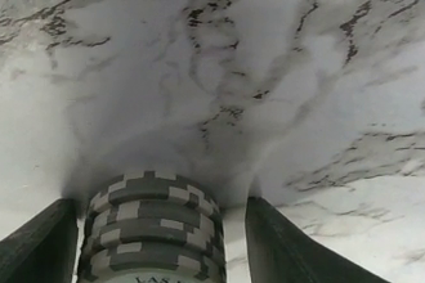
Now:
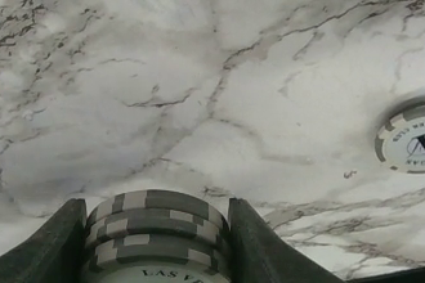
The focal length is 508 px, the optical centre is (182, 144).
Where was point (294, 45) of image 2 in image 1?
out of view
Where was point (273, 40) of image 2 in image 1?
out of view
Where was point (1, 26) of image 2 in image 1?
out of view
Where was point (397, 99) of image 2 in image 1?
[95, 171]
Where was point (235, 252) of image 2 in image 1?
moved
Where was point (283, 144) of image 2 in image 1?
out of view
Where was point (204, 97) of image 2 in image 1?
out of view
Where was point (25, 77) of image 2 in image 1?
out of view
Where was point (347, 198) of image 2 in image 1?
out of view
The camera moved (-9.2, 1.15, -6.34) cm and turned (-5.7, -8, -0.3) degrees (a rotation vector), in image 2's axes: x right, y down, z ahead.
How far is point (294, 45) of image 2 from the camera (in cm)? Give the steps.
In image 1: out of view, so can't triangulate
Depth ≈ 19.1 cm
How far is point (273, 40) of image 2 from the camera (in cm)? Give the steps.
In image 1: out of view, so can't triangulate
Depth ≈ 19.0 cm
